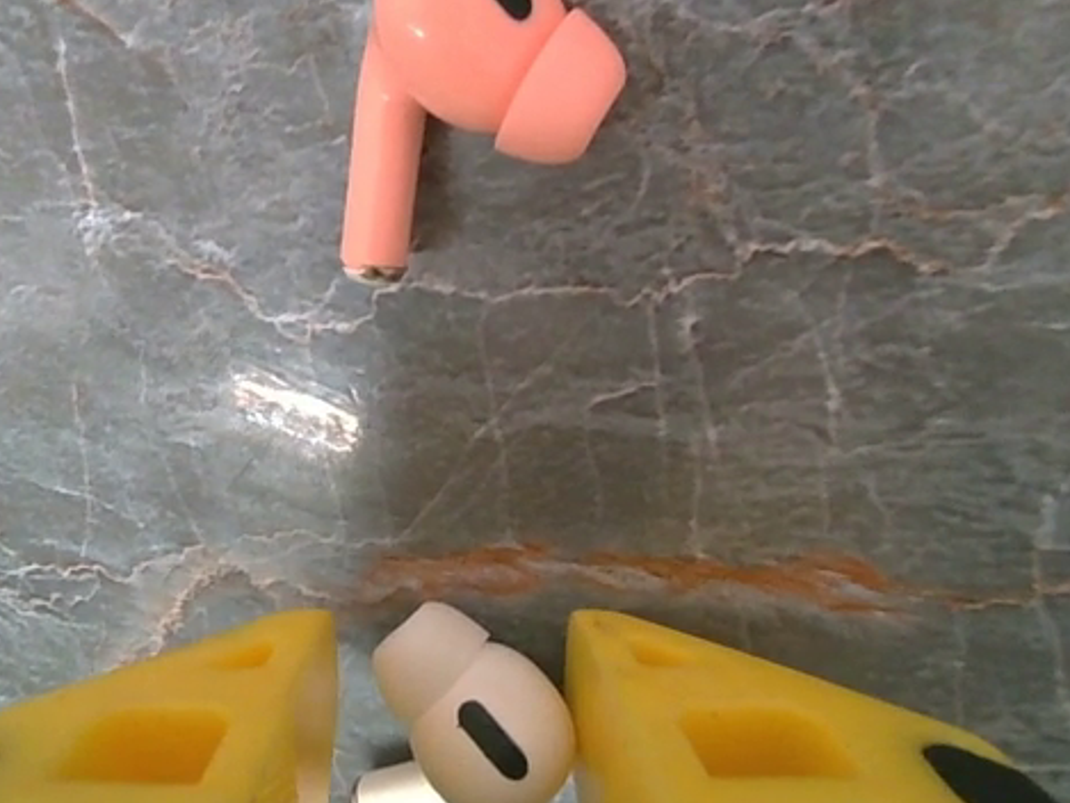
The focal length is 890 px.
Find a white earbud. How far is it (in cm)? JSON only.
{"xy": [493, 742], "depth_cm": 8.4}
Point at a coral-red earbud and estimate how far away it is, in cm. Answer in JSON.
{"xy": [477, 46], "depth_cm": 6.8}
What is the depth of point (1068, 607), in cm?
7.6
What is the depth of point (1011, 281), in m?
0.071
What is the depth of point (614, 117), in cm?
7.7
